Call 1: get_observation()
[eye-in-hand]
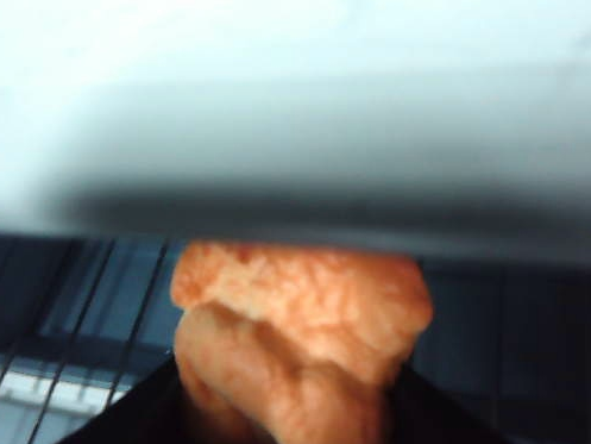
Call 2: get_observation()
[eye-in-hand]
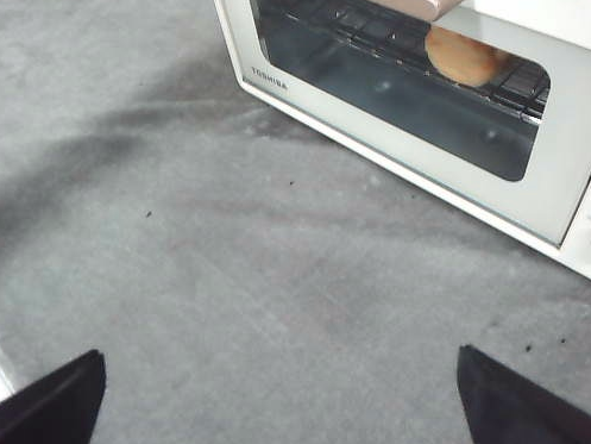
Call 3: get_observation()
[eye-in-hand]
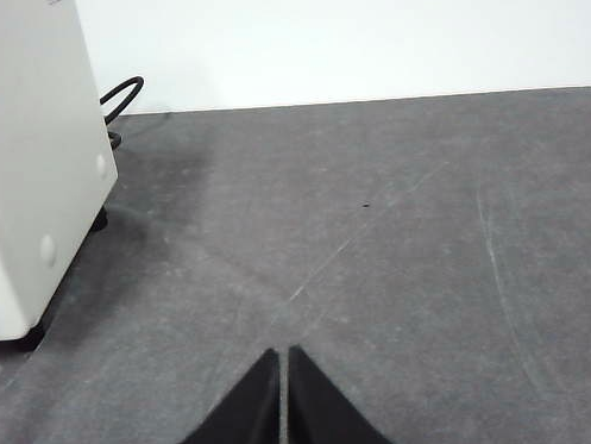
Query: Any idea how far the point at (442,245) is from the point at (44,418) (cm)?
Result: 28.1
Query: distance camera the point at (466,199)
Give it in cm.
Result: 45.7
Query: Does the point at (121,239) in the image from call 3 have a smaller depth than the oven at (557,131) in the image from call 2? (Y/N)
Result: N.
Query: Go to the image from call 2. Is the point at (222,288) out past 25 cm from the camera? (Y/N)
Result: Y.
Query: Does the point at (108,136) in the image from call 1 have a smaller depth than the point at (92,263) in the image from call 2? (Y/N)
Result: Y.
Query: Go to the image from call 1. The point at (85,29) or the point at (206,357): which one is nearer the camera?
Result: point at (85,29)
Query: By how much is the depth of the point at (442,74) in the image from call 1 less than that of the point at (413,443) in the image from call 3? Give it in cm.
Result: 19.5
